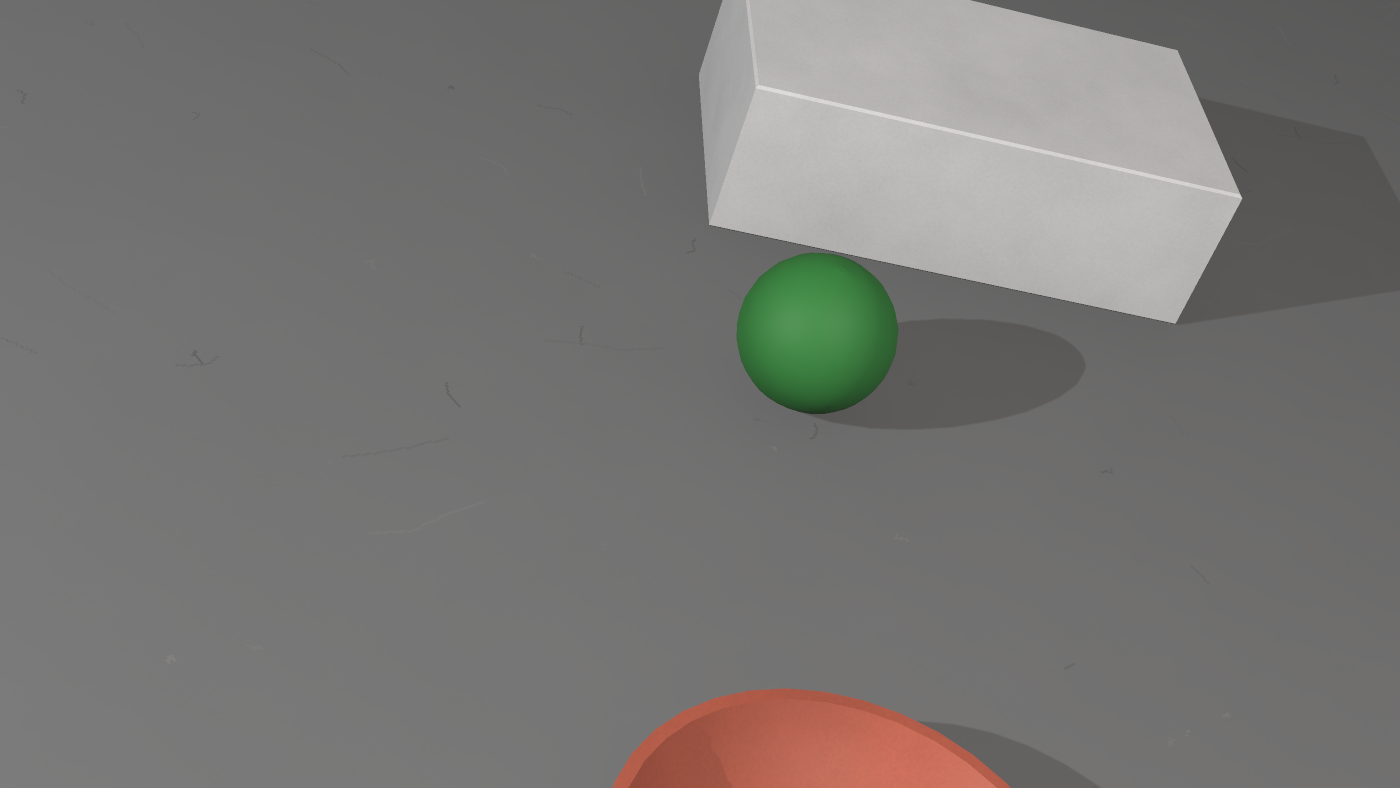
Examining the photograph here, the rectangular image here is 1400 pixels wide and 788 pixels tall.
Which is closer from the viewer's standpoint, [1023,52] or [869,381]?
[869,381]

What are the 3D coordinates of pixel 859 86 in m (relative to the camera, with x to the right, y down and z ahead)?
(0.046, -0.089, 0.586)

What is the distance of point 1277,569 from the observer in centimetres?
54.7

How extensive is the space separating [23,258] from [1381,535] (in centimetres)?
37.7

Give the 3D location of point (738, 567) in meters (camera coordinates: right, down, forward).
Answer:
(0.009, 0.042, 0.488)

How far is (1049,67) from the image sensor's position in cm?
63.0

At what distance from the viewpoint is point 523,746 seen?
427 millimetres

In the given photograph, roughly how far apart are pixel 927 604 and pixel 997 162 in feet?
0.51

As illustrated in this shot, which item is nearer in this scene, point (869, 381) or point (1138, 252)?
point (869, 381)

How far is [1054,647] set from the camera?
498 mm

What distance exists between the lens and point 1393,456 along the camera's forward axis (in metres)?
0.61

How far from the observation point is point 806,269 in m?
0.52

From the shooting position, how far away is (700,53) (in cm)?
67.9

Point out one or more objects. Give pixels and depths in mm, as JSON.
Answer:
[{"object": "box", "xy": [966, 147], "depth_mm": 585}]

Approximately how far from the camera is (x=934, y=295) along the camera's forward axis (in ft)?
1.98

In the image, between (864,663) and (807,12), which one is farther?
(807,12)

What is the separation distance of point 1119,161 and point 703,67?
14.4 cm

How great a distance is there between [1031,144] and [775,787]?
0.779 feet
